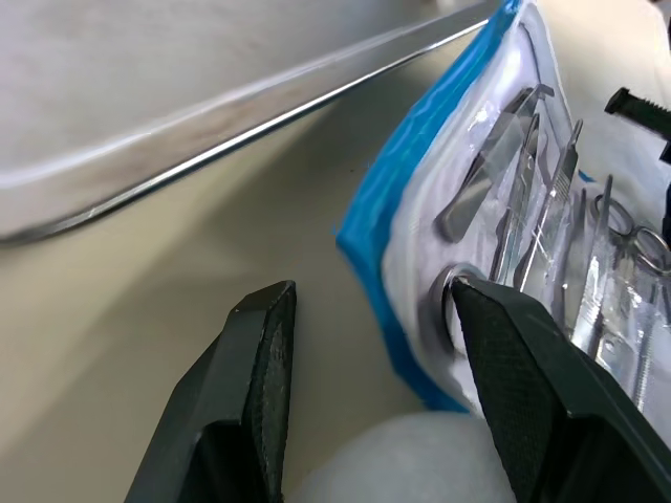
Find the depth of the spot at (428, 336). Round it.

Approximately 0.09 m.

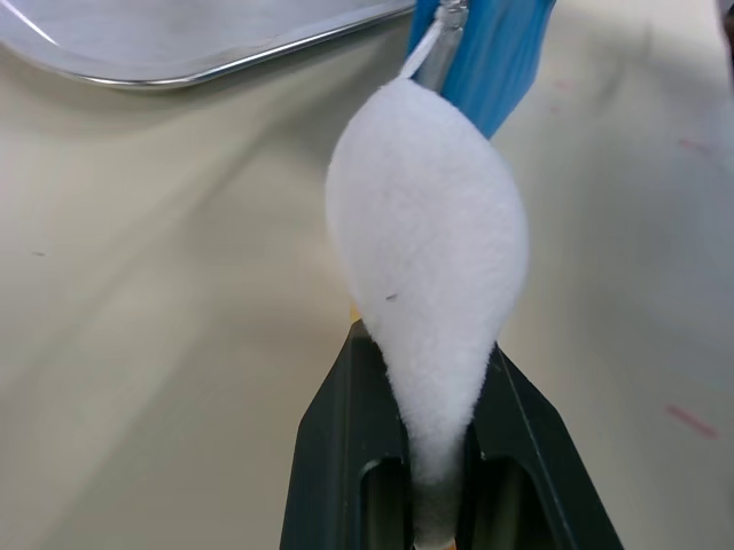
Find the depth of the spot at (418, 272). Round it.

Approximately 0.06 m.

